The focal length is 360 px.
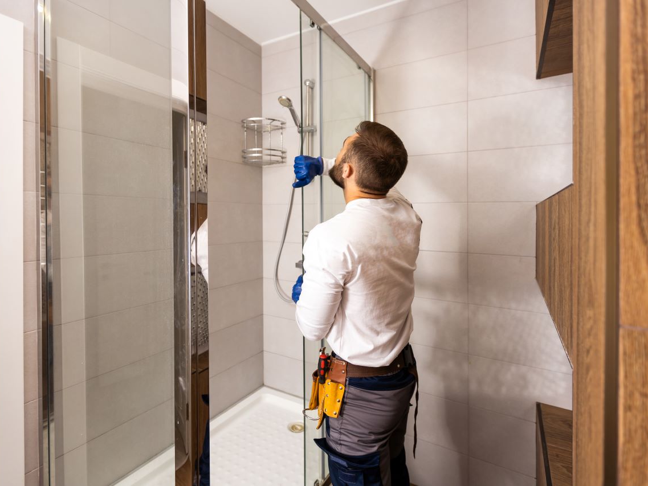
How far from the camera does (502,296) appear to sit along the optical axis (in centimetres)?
158

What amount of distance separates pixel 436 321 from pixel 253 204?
4.34ft

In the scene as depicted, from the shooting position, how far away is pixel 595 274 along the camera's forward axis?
37cm

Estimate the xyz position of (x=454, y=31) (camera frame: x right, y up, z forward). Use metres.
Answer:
(0.59, 0.95, 1.62)

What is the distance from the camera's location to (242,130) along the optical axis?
7.27ft

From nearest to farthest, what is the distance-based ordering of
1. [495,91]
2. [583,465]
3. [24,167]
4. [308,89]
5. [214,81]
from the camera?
[583,465]
[24,167]
[308,89]
[495,91]
[214,81]

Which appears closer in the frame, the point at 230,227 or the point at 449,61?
the point at 449,61

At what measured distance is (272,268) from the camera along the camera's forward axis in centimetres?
239

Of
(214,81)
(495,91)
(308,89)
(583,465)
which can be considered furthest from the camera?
(214,81)

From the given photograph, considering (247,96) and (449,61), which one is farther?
(247,96)

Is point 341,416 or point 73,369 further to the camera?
point 341,416

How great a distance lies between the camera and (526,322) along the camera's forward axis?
1.53 m

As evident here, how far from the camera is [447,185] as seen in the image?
1675mm

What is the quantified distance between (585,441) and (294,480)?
1.58 m

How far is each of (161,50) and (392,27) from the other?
139cm

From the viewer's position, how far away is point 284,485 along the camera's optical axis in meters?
1.63

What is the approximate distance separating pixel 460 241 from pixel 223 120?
4.83 feet

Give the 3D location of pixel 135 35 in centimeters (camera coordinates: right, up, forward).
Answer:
(-40, 44, 76)

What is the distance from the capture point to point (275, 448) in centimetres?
189

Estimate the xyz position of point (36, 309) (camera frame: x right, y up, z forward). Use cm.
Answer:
(-85, -20, 106)

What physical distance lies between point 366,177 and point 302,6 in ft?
2.13

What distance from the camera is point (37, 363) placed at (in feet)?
3.49

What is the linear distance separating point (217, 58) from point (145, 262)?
1682 millimetres
